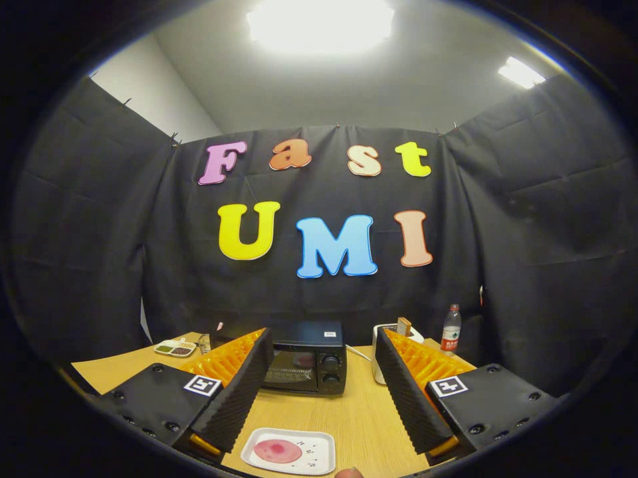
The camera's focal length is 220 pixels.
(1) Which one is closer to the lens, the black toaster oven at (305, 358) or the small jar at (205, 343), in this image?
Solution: The black toaster oven
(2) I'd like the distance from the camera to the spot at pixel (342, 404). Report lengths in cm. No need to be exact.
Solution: 36 cm
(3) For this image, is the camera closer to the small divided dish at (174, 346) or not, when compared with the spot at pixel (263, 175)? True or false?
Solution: True
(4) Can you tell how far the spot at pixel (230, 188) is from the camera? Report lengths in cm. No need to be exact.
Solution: 109 cm
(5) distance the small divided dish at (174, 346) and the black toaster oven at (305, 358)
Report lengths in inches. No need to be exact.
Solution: 24 in
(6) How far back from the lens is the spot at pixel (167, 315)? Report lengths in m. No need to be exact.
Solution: 0.88 m
